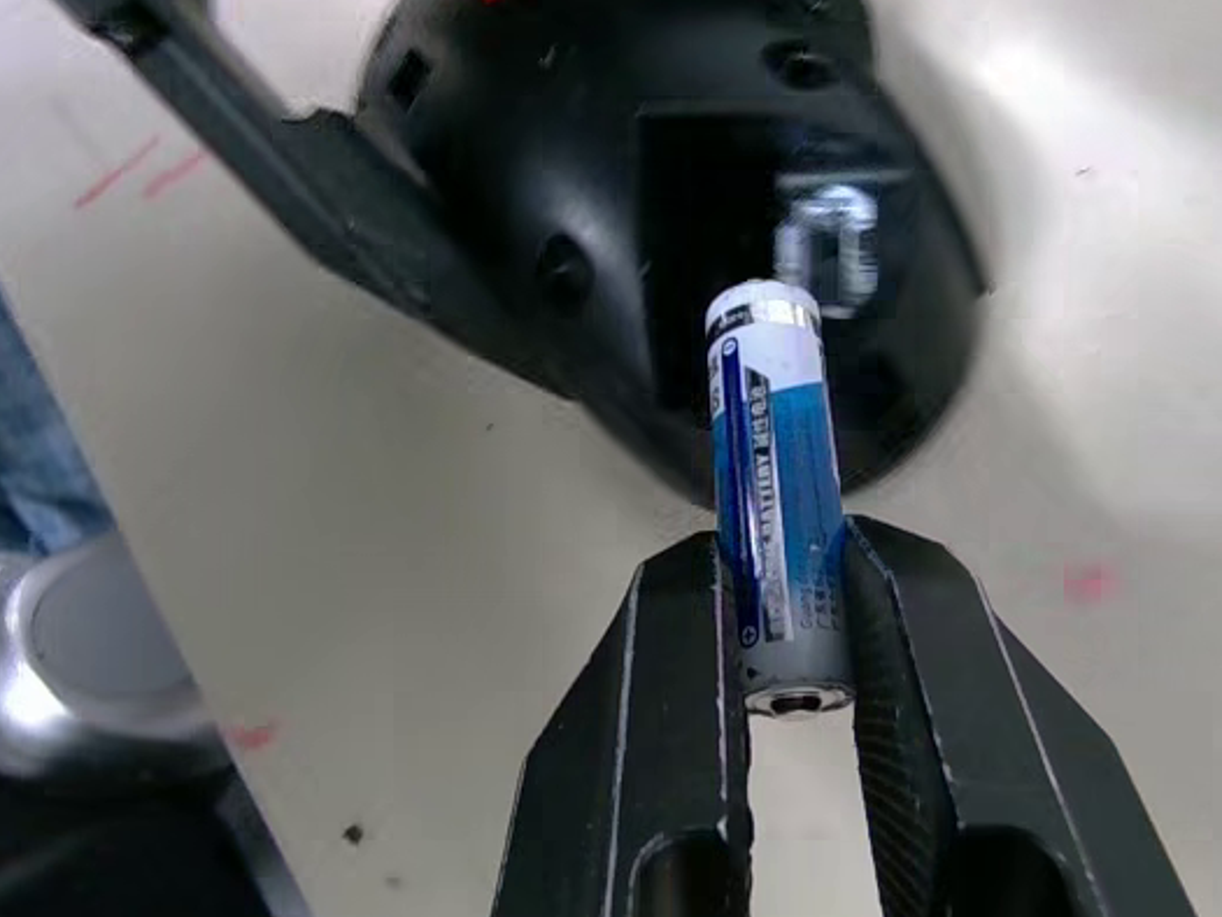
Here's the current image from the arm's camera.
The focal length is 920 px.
<question>what depth is the battery at
Roughly is fine.</question>
<answer>The camera is 10 cm from the battery.</answer>
